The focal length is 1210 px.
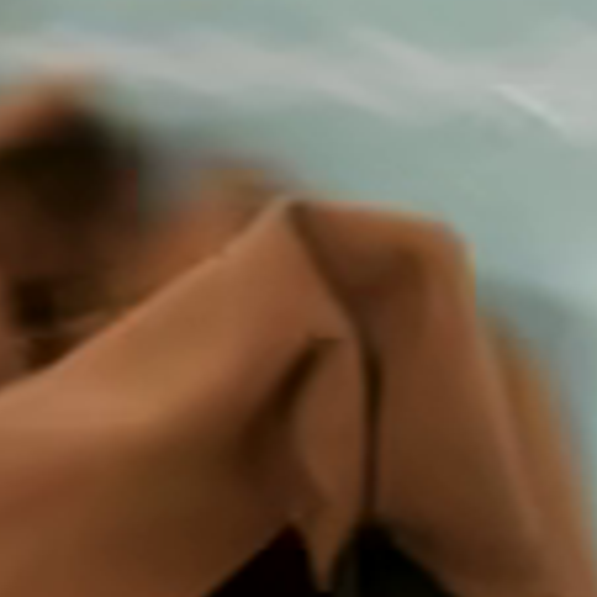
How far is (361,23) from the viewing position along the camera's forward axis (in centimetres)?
21.7

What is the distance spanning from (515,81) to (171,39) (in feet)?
0.27

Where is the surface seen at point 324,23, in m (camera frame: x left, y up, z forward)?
(-0.005, 0.050, 0.223)

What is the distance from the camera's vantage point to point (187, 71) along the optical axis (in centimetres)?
25.2

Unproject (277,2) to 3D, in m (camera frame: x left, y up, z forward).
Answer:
(0.004, 0.056, 0.229)

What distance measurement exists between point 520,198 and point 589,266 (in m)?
0.02

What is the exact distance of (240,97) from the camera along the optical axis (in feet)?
0.79

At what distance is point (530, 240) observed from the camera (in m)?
0.21

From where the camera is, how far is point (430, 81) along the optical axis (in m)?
0.21

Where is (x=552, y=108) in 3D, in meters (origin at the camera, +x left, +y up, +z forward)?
(-0.041, 0.031, 0.195)

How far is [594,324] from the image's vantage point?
20.3 centimetres

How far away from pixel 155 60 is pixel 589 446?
11.9 centimetres

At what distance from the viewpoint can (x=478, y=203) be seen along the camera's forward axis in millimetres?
211

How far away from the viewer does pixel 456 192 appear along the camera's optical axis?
0.21 metres

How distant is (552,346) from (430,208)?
33 millimetres

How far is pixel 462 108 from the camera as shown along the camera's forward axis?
0.681 feet
